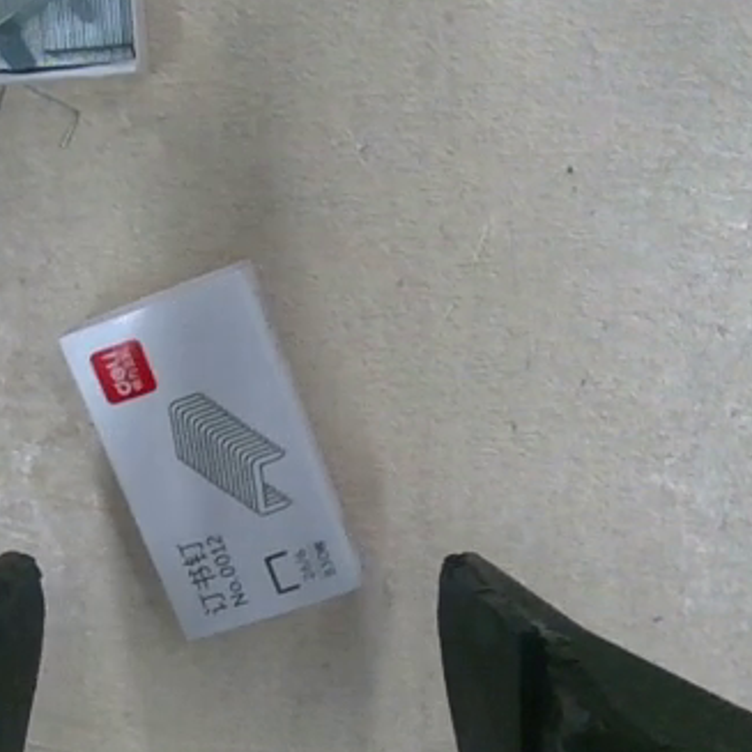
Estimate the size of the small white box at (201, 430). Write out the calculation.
Actual size ≈ 5.4 cm
Opposite edges: (152, 297), (271, 616)
Size in pixels = √((271 - 152)² + (616 - 297)²) = 340 px
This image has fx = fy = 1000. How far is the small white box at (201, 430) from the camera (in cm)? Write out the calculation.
Depth = focal length × actual size / size in pixels = 1000 × 5.4 / 340 = 15.9 cm
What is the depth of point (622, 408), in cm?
16.5
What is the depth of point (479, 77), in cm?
15.1
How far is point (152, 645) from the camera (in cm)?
18.3
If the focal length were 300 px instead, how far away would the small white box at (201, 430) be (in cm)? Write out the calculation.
Depth = focal length × actual size / size in pixels = 300 × 5.4 / 340 = 4.8 cm
